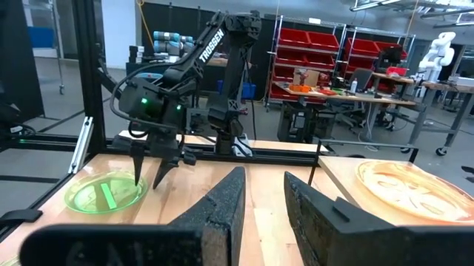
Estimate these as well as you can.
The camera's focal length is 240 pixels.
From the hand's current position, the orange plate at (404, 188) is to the right.
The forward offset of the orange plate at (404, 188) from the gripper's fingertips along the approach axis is 8.7 in.
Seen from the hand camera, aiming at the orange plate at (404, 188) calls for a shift down.
